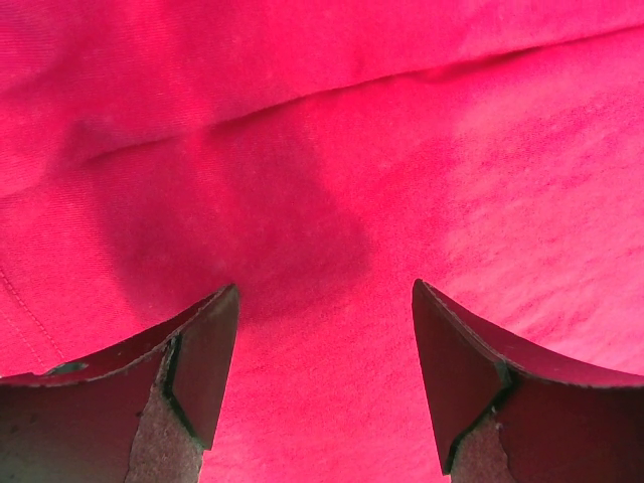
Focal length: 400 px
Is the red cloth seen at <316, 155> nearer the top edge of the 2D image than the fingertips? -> yes
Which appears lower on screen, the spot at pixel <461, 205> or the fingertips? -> the fingertips
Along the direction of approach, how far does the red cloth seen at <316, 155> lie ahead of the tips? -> about 31mm
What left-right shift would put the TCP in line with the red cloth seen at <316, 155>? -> 2mm left
